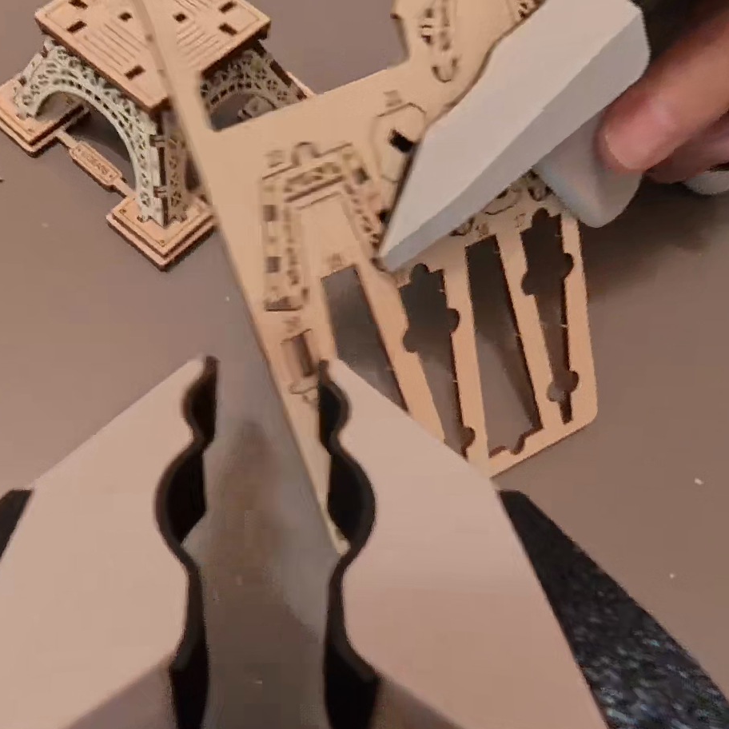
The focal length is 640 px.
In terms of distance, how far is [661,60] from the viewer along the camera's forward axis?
16.5 centimetres

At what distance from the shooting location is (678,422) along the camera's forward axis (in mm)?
213

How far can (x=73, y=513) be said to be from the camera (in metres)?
0.084

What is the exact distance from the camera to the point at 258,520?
171 mm

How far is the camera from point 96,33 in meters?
0.180

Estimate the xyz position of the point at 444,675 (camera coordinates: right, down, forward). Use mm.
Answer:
(8, 34, 69)

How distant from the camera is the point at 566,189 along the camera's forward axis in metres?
0.170

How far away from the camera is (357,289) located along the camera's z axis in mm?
207

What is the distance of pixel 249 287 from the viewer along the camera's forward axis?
0.452 ft

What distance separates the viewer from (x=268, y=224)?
0.138 m
